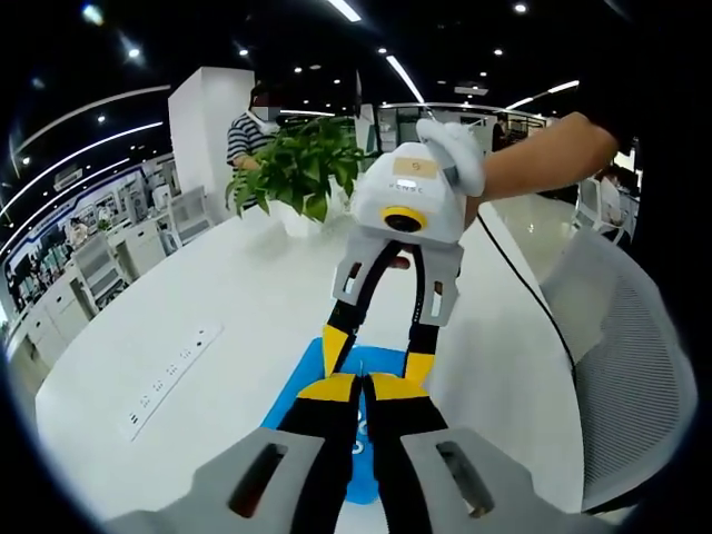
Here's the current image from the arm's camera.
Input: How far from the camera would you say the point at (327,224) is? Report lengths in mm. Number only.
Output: 773
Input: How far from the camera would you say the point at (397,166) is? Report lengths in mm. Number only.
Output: 124
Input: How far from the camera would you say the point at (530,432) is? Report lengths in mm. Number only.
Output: 164
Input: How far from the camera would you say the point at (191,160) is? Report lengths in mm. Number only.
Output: 2260
